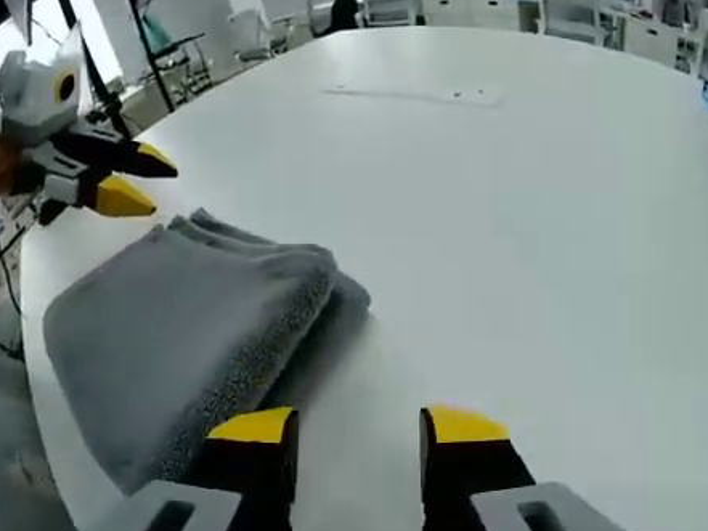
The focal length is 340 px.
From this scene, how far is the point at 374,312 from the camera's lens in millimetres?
201

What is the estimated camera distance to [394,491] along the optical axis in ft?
0.428

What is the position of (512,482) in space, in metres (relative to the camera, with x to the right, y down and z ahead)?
(0.038, 0.051, 0.062)

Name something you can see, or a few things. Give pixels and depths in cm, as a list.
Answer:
- towel (195, 326): 15.6 cm

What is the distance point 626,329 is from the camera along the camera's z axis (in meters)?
0.150

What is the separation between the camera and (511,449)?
0.244ft

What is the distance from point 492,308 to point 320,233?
0.138m

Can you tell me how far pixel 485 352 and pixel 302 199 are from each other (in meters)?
0.202

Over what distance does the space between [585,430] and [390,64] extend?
623 mm

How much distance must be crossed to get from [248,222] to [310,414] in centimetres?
18.5

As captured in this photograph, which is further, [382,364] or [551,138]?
[551,138]

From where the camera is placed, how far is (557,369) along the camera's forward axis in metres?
0.150

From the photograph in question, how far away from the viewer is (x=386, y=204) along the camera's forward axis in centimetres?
26.6

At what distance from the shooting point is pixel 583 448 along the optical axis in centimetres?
11.8

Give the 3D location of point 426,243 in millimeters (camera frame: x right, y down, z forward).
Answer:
(50, -15, 230)

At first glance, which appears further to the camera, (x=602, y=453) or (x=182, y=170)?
(x=182, y=170)

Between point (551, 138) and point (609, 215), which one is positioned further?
point (551, 138)

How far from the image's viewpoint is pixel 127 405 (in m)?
0.130
